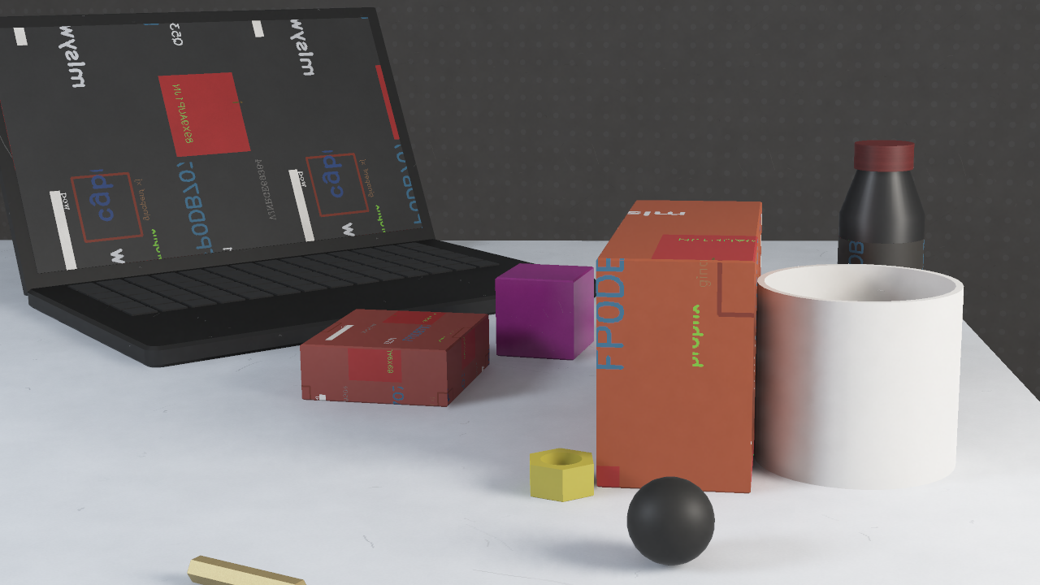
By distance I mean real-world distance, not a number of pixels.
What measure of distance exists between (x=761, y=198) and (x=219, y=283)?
86.21 inches

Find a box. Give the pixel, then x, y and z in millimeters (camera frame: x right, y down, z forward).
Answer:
(678, 345), at (64, 21, 624)

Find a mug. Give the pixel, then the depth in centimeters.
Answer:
[857, 374], 62.6 centimeters

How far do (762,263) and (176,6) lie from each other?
8.483 feet

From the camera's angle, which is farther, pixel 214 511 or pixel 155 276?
pixel 155 276

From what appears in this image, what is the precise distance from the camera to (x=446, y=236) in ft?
10.956

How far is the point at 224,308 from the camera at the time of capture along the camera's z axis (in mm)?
941

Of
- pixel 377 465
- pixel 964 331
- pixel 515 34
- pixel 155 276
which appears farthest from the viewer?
pixel 515 34

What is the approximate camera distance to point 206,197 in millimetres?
1090

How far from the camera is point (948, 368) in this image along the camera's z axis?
2.097ft

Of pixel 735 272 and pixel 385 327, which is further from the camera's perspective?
pixel 385 327

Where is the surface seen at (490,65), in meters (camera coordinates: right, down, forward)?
(-0.061, -0.470, 3.230)

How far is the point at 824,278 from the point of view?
2.298ft

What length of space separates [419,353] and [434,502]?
14.6 centimetres

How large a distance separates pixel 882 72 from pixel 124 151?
214.5cm

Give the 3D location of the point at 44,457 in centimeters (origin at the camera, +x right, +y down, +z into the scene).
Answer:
(-21.1, 7.3, 69.1)

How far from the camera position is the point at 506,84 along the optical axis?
10.583 ft

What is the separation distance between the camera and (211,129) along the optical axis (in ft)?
3.631

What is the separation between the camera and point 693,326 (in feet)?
2.039
